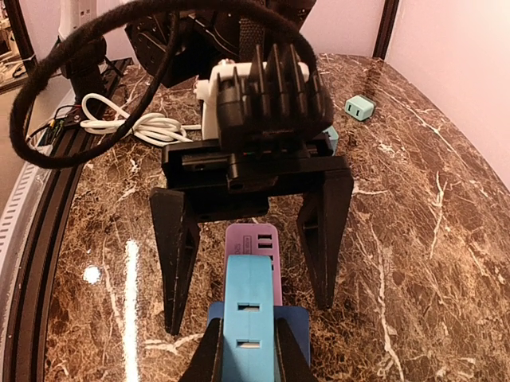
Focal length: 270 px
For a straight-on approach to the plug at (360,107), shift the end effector 189 millimeters right and 34 millimeters up.
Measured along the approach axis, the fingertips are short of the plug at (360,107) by 380 millimeters.
